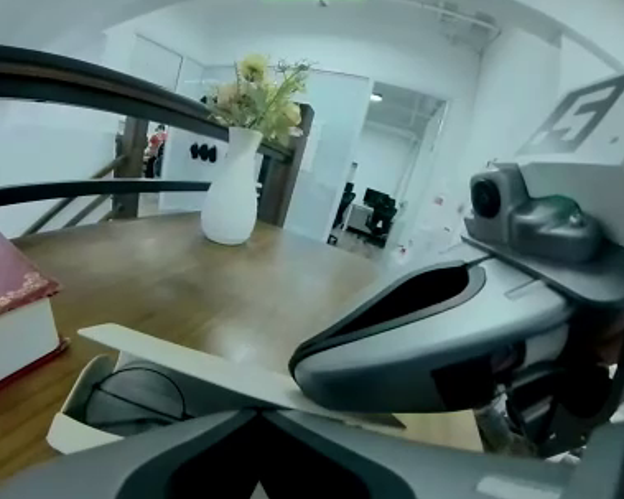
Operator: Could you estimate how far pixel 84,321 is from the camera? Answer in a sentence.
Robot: From the lens, pixel 84,321 is about 14.0 centimeters away.
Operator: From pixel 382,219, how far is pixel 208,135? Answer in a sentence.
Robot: A string stretched from pixel 382,219 to pixel 208,135 would measure 488.7 centimeters.
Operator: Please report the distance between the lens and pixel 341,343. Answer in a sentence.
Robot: Looking through the camera, pixel 341,343 is about 9.5 centimeters away.
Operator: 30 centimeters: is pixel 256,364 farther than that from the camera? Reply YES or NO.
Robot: NO
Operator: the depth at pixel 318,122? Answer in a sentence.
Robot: Relative to the camera, pixel 318,122 sits at a depth of 306.2 centimeters.
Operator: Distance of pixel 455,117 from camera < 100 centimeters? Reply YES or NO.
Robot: NO
